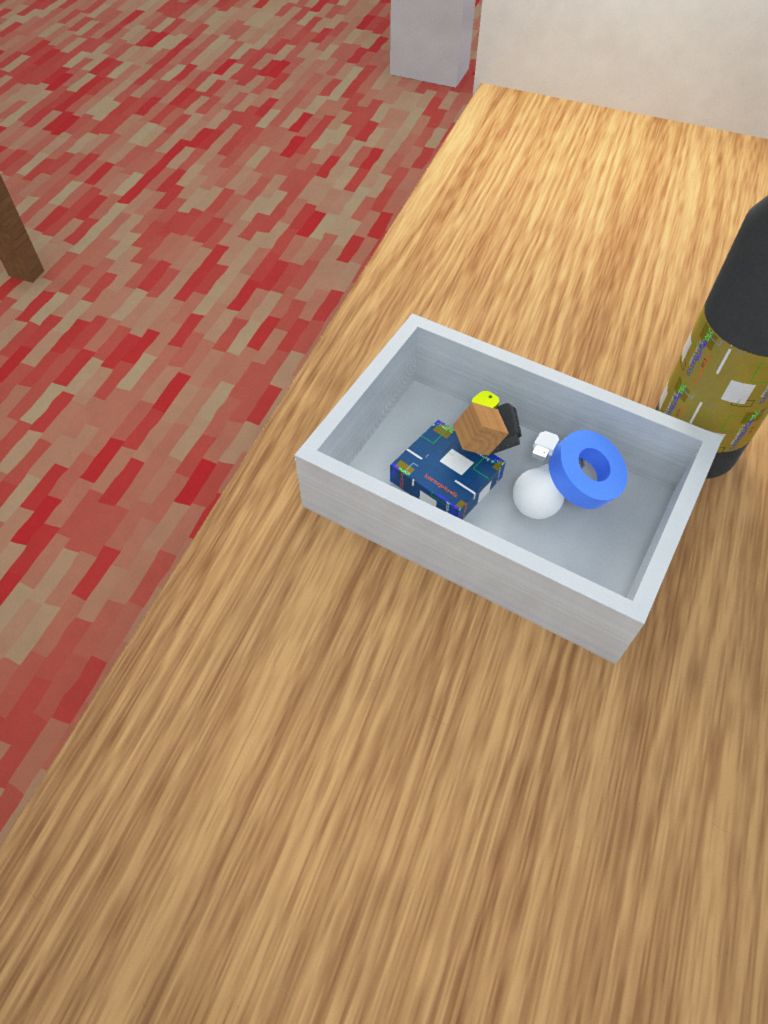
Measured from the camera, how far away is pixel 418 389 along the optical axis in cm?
74.0

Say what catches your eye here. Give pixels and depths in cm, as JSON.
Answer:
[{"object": "bulb", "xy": [538, 493], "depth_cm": 62.0}, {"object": "USB stick", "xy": [545, 445], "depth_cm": 62.3}]

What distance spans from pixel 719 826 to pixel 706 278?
0.609 meters

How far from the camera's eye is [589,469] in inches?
26.95

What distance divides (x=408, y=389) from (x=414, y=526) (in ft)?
0.677

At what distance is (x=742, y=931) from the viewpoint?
0.477 metres

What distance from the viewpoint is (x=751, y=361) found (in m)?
0.562

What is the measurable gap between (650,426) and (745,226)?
0.567 ft

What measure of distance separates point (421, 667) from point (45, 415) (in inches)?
66.74

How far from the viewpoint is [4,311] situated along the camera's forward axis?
2167mm

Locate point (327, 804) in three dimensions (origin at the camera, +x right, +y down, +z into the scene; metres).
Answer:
(-0.040, 0.209, 0.520)

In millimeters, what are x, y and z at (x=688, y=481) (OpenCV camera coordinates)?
(246, -25, 588)

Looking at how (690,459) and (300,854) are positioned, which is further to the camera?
(690,459)

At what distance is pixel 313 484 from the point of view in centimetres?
62.1

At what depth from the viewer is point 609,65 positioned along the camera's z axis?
1.013 metres

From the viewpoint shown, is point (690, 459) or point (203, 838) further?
point (690, 459)

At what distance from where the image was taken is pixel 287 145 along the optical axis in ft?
8.782

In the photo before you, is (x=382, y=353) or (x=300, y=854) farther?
(x=382, y=353)
